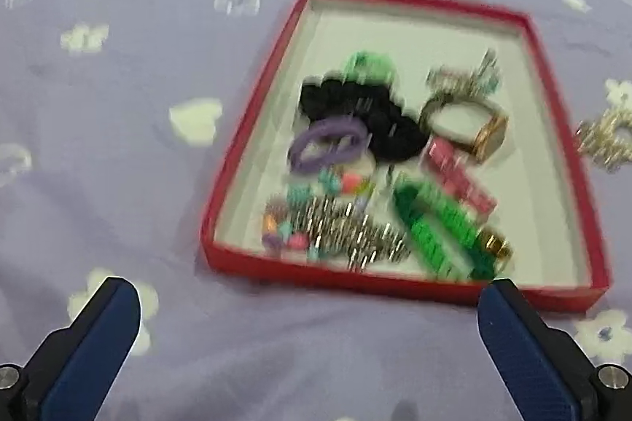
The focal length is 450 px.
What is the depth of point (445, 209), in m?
0.243
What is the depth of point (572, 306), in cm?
19.4
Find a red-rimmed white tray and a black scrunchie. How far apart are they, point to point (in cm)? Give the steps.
Red-rimmed white tray: at (546, 215), depth ≈ 25.2 cm
Black scrunchie: at (396, 137), depth ≈ 27.4 cm
Offset across the image ≈ 10.6 cm
Depth offset = 27.4 - 25.2 = 2.2 cm
Distance = √(offset across the image² + depth offset²) = √(10.6² + 2.2²) = 10.8 cm
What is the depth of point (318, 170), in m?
0.268
